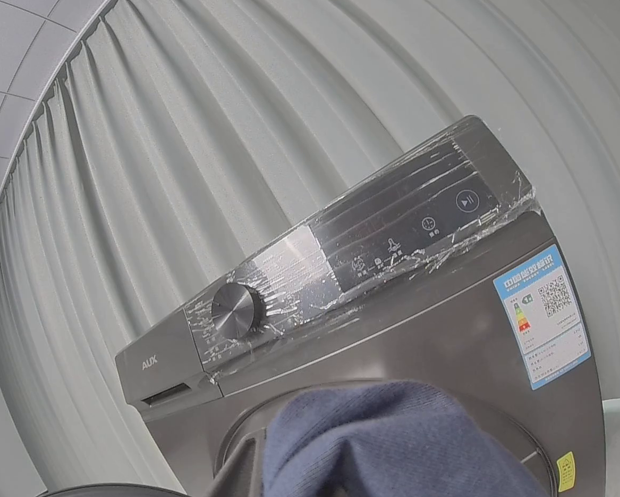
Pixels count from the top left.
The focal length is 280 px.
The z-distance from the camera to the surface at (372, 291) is 9.4 inches.
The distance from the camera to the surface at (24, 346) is 58.6 inches.
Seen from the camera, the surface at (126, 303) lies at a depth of 40.4 inches.
